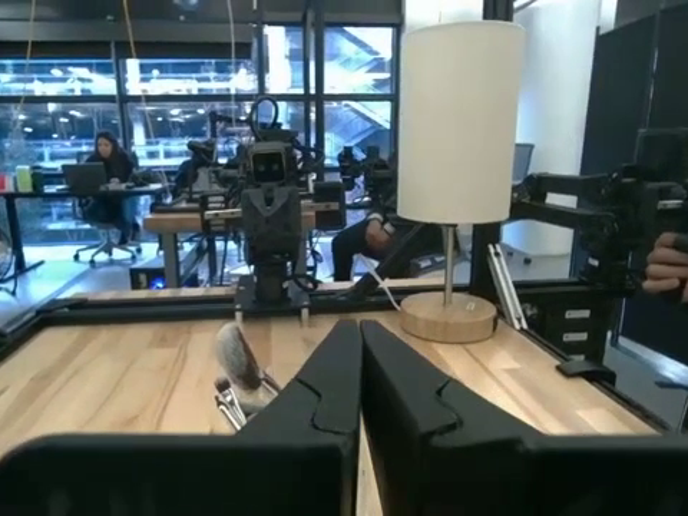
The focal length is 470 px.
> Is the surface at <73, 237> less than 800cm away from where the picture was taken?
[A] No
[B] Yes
[B]
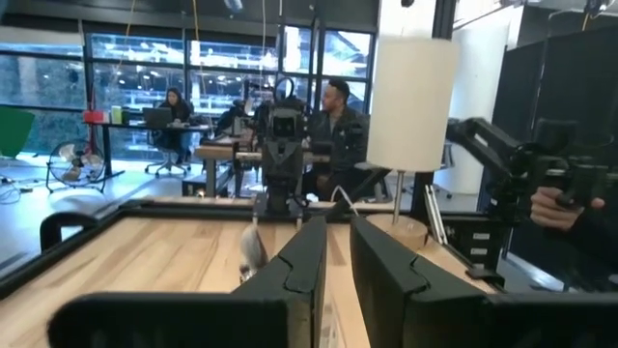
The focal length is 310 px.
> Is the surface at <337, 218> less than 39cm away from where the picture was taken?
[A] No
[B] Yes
[A]
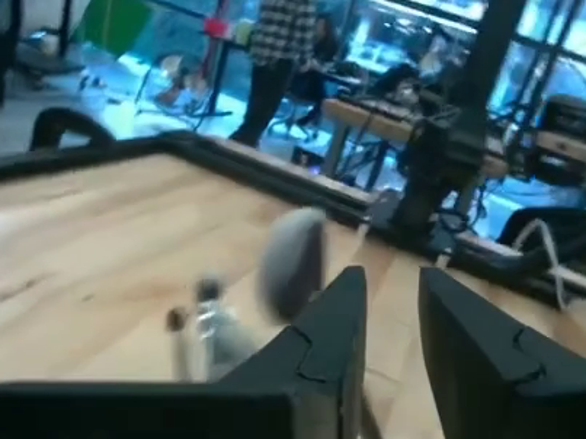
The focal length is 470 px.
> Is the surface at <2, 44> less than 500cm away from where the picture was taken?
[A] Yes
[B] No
[A]
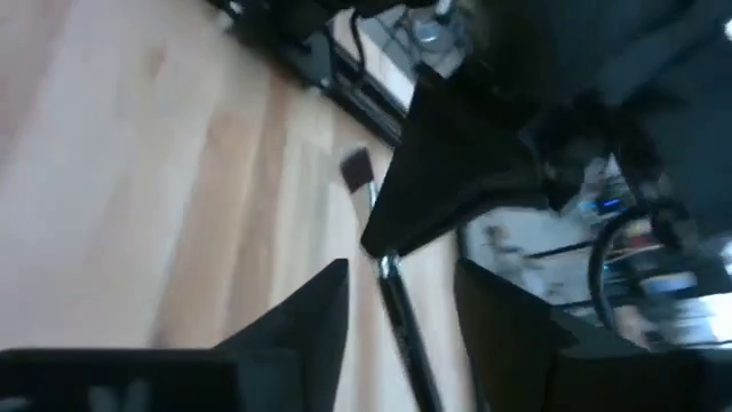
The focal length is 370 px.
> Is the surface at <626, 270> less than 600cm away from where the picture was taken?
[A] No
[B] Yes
[B]
